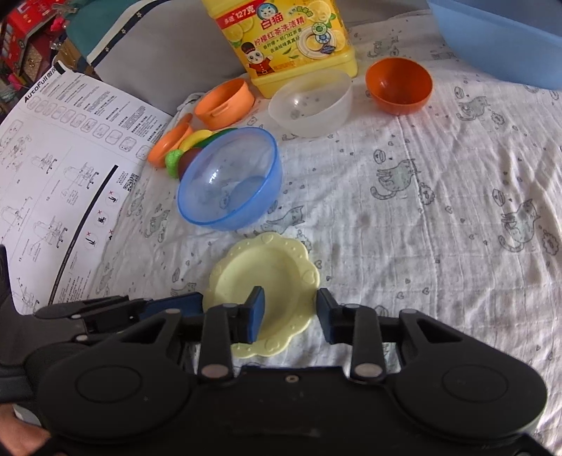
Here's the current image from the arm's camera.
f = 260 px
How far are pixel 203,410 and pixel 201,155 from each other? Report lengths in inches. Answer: 9.6
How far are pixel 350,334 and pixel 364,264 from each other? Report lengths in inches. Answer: 3.1
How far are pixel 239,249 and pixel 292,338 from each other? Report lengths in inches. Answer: 2.8
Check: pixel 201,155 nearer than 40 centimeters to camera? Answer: Yes.
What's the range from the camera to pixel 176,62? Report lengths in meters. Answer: 0.439
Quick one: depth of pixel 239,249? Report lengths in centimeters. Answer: 18.1
